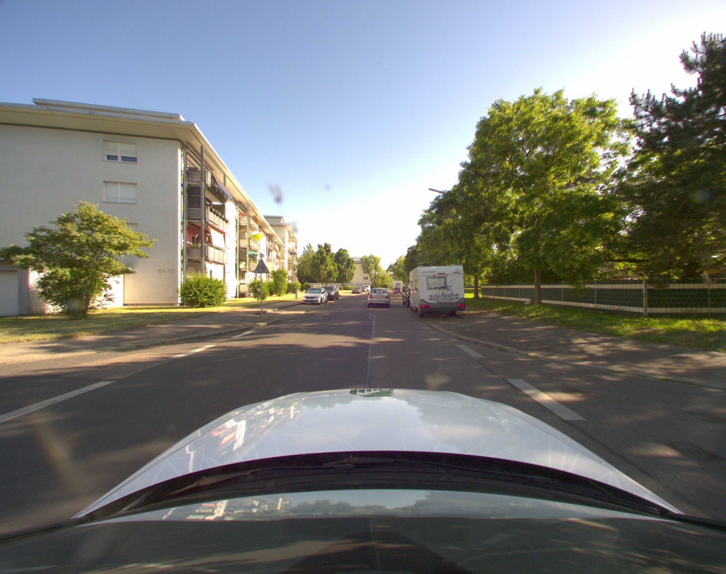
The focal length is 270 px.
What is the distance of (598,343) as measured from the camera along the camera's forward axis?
6970 millimetres

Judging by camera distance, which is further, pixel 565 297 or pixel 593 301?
pixel 565 297

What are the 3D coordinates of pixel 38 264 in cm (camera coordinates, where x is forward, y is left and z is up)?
(943, 1143, 69)

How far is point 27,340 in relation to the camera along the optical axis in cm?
746

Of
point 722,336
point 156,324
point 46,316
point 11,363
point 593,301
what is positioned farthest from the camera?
point 593,301

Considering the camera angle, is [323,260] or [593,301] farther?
[323,260]

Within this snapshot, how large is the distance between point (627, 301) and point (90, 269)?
22293mm

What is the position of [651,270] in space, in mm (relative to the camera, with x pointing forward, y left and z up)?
(10470, -10943, 570)

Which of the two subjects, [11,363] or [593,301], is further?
[593,301]

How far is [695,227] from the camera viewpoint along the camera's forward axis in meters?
8.19

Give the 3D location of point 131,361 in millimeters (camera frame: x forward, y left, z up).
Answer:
(5858, 5095, -1609)

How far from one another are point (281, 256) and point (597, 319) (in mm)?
65156

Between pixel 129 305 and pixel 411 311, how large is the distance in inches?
754

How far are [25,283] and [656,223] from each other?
25.3 meters

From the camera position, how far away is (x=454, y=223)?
16.8 m

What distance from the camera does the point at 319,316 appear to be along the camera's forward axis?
47.0 feet

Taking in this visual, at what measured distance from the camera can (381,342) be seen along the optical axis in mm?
7387

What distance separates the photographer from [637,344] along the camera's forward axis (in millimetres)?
6693

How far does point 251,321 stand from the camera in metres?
12.1

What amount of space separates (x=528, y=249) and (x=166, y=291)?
2325 centimetres

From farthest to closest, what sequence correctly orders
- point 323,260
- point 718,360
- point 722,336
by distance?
1. point 323,260
2. point 722,336
3. point 718,360

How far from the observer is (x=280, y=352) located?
6.37 metres

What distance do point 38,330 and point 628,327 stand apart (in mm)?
18013
